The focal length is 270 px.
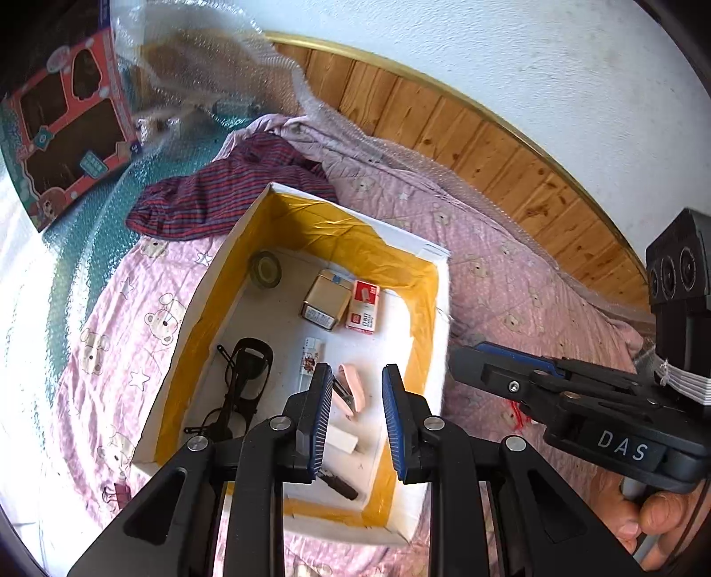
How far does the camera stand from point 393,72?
376mm

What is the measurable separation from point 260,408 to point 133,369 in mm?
170

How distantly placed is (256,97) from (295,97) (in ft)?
0.322

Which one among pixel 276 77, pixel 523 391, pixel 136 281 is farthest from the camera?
pixel 276 77

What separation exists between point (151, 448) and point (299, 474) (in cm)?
18.2

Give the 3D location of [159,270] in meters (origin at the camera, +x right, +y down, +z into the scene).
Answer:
(-0.269, -0.041, 0.304)

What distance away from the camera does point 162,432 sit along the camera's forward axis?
17.2 centimetres

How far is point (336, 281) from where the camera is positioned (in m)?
0.325

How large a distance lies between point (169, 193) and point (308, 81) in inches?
14.26

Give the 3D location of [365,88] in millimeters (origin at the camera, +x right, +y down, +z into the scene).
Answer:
(20, -419, 420)

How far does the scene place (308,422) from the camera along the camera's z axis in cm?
8.3

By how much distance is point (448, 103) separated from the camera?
397mm

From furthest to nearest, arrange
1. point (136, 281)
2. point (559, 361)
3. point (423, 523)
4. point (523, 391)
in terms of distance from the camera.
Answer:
1. point (136, 281)
2. point (423, 523)
3. point (559, 361)
4. point (523, 391)

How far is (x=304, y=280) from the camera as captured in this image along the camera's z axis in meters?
0.360

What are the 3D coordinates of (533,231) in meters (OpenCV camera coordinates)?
(0.439, -0.170, 0.554)

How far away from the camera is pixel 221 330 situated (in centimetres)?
28.9

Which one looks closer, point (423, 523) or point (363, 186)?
point (423, 523)

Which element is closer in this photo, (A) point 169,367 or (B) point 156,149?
(A) point 169,367

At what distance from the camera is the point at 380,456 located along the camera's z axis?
11.10 inches

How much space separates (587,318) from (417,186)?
24.24 inches

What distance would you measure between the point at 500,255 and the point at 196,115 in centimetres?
74.2

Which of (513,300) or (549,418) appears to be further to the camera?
(513,300)

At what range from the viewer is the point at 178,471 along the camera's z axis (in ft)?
0.178
